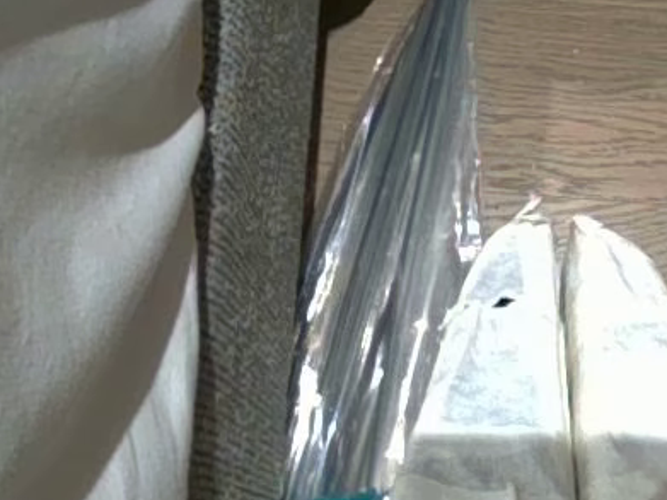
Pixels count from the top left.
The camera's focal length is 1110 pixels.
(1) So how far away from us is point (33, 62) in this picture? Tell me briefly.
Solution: The distance from the camera to point (33, 62) is 0.242 meters.
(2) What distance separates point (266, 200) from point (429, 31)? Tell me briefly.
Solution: The estimated distance from point (429, 31) to point (266, 200) is 0.294 meters.
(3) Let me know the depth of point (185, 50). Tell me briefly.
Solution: The distance from the camera to point (185, 50) is 0.335 meters.
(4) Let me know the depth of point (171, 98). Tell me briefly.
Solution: Relative to the camera, point (171, 98) sits at a depth of 0.329 meters.
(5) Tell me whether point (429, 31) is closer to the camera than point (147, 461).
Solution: no
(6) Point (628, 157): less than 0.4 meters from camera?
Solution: no
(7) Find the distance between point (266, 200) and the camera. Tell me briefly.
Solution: The camera is separated from point (266, 200) by 0.468 meters.
